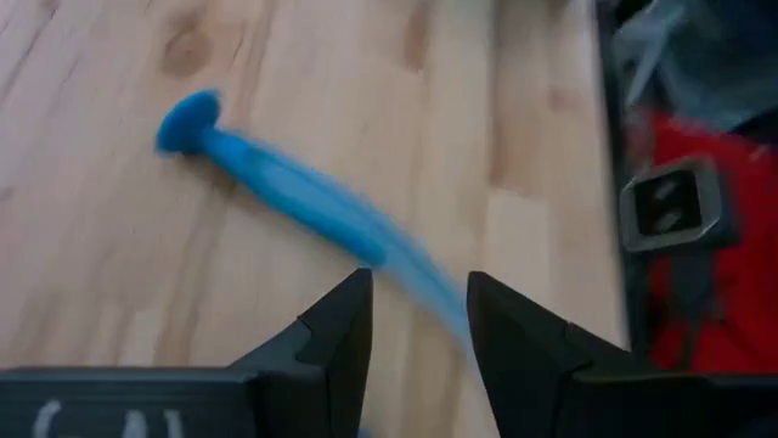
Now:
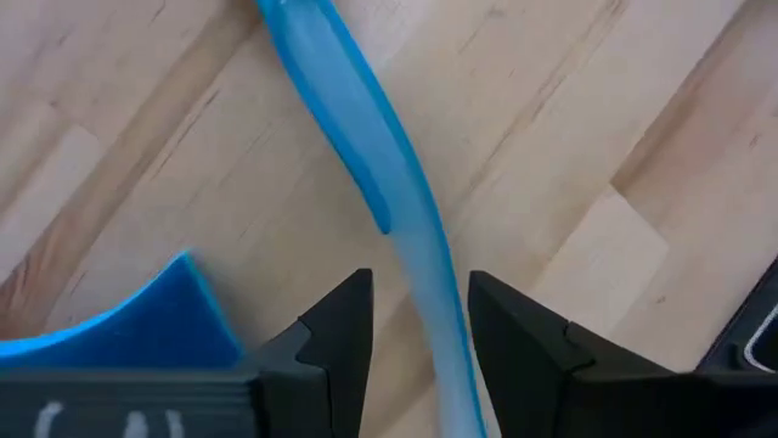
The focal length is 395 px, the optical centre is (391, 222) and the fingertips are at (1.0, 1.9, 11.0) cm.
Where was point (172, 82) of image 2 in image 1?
[192, 249]
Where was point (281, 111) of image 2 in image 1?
[269, 233]
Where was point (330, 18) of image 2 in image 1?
[279, 164]
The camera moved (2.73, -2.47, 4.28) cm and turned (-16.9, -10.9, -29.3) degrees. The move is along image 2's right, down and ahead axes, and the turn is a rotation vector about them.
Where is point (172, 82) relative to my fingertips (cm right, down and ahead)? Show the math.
In image 1: (192, 249)
Lens distortion: small
With the camera's turn undone = (192, 249) rotated by (16.9, 10.9, 29.3) degrees = (309, 56)
Parallax in x = 309 - 172 = 137 px
Pixels from centre = 309 - 391 = -82 px
Depth = (focal length * move right - pixels from centre * move ahead) / parallax = (395 * 2.73 - (-82) * 4.28) / 137 = (1078.35 - (-350.96)) / 137 = 1429.31 / 137 = 10.4 cm
Right of the camera = (x - centre x) * depth / focal length = (172 - 391) * 10.4 / 395 = -5.8 cm
Down from the camera = (y - centre y) * depth / focal length = (82 - 222) * 10.4 / 395 = -3.7 cm
From the fingertips = (right, down, depth) - fingertips = (-5.8, -3.7, 10.4) - (1.0, 1.9, 11.0) = (-6.8, -5.6, -0.6) cm
Between the fingers? no
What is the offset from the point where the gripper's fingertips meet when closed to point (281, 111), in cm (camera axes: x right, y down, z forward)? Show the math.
In image 1: (269, 233)
Lens distortion: small
With the camera's turn undone = (269, 233) rotated by (16.9, 10.9, 29.3) degrees = (381, 76)
Parallax in x = 381 - 281 = 100 px
Pixels from centre = 381 - 391 = -10 px
Depth = (focal length * move right - pixels from centre * move ahead) / parallax = (395 * 2.73 - (-10) * 4.28) / 100 = (1078.35 - (-42.8)) / 100 = 1121.15 / 100 = 11.2 cm
Right of the camera = (x - centre x) * depth / focal length = (281 - 391) * 11.2 / 395 = -3.1 cm
Down from the camera = (y - centre y) * depth / focal length = (111 - 222) * 11.2 / 395 = -3.1 cm
From the fingertips = (right, down, depth) - fingertips = (-3.1, -3.1, 11.2) - (1.0, 1.9, 11.0) = (-4.1, -5.0, 0.2) cm
Between the fingers? no
